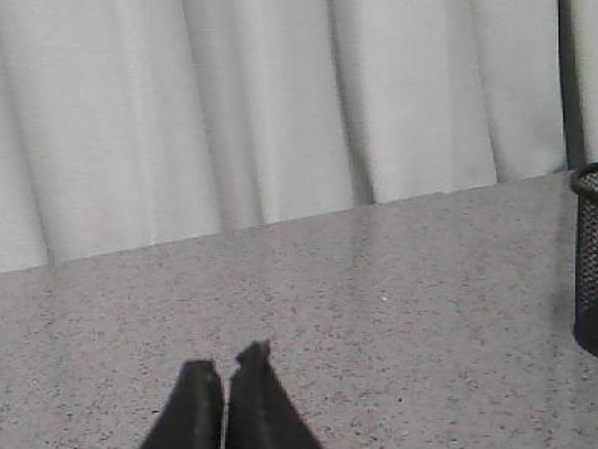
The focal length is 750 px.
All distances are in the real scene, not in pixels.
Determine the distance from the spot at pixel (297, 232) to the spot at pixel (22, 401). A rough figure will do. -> The distance from the spot at pixel (297, 232) to the spot at pixel (22, 401) is 12 inches.
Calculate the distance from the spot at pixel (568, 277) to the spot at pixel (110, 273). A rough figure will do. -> The spot at pixel (568, 277) and the spot at pixel (110, 273) sit about 14 inches from each other.
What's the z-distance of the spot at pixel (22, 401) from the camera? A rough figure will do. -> The z-distance from the camera to the spot at pixel (22, 401) is 17 inches.
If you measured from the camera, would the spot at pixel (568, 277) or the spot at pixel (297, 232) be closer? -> Weighing the spot at pixel (568, 277) against the spot at pixel (297, 232) for camera distance, the nearer is the spot at pixel (568, 277).
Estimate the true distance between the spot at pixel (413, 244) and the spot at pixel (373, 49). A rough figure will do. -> The spot at pixel (413, 244) and the spot at pixel (373, 49) are 8 inches apart.
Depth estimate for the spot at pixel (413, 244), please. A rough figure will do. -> The depth of the spot at pixel (413, 244) is 25 inches.
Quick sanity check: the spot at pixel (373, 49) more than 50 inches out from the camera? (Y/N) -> N
